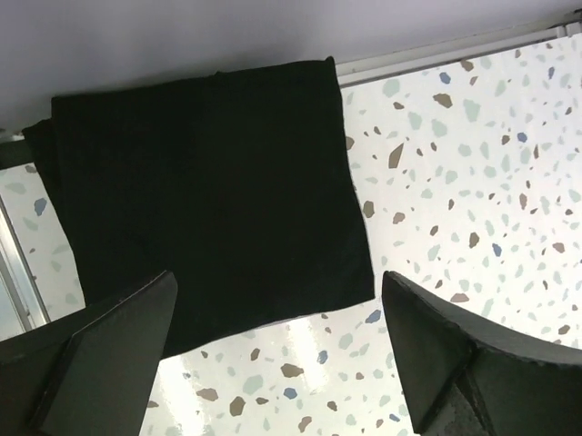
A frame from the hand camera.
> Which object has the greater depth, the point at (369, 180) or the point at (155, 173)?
the point at (369, 180)
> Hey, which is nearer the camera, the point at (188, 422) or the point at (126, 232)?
the point at (126, 232)
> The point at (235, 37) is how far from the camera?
0.261 metres
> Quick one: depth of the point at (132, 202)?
0.300 metres
